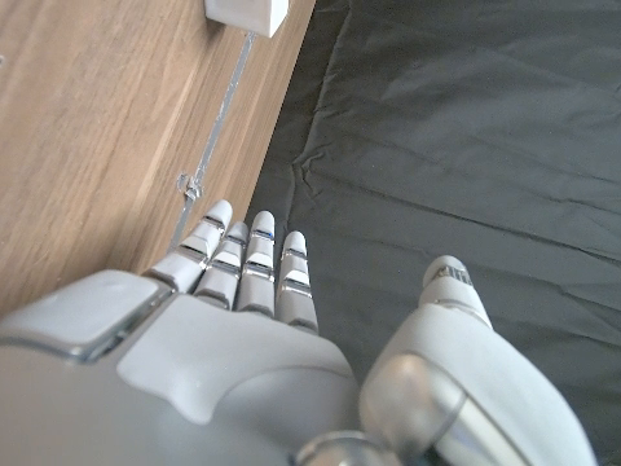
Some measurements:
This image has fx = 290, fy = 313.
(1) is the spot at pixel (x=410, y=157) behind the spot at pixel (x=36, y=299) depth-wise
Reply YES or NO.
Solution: YES
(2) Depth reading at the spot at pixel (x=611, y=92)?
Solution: The camera is separated from the spot at pixel (x=611, y=92) by 71.8 centimeters.
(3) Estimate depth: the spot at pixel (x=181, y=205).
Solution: The spot at pixel (x=181, y=205) appears at a camera distance of 26.3 centimeters.
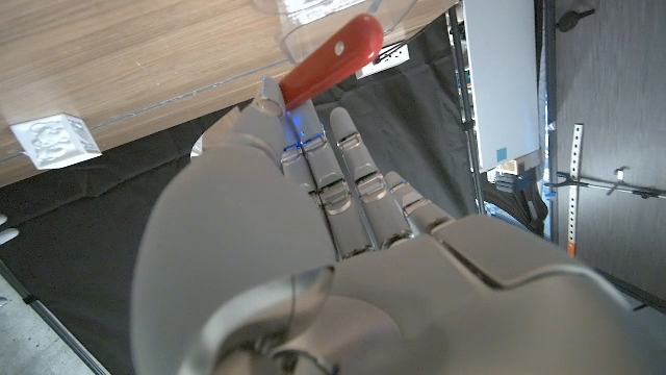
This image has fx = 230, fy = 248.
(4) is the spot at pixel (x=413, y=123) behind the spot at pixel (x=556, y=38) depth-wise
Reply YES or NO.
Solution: NO
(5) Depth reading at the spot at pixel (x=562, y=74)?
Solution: The camera is separated from the spot at pixel (x=562, y=74) by 130.4 centimeters.
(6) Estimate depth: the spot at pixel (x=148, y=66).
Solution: The spot at pixel (x=148, y=66) appears at a camera distance of 25.8 centimeters.
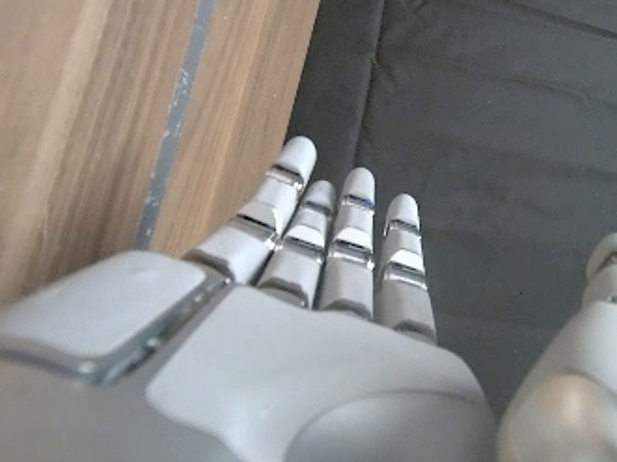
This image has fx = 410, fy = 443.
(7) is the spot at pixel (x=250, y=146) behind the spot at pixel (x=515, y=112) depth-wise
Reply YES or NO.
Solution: NO
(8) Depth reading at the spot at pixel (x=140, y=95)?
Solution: The camera is separated from the spot at pixel (x=140, y=95) by 21.5 centimeters.
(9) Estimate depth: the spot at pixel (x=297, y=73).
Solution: The spot at pixel (x=297, y=73) appears at a camera distance of 48.1 centimeters.
